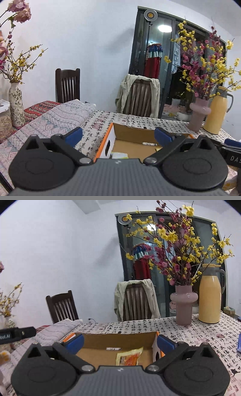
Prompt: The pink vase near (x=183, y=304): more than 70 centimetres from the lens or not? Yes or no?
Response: No.

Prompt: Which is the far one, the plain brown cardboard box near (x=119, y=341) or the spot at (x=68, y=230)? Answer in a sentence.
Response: Of the plain brown cardboard box near (x=119, y=341) and the spot at (x=68, y=230), the one farther from the camera is the spot at (x=68, y=230).

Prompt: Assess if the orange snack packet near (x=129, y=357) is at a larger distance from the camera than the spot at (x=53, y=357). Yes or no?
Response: Yes.

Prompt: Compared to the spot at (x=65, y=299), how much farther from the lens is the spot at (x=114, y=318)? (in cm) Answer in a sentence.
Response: Relative to the camera, the spot at (x=114, y=318) is deeper than the spot at (x=65, y=299) by 88.3 centimetres.

